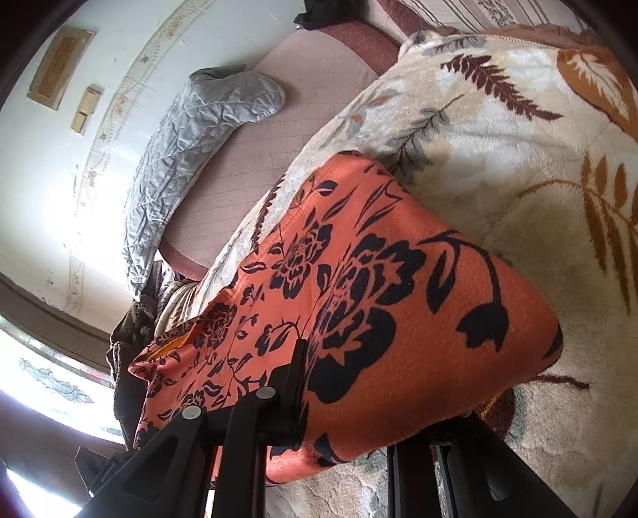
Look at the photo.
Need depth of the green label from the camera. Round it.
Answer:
Can't see any green label.
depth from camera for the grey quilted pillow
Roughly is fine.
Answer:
347mm.
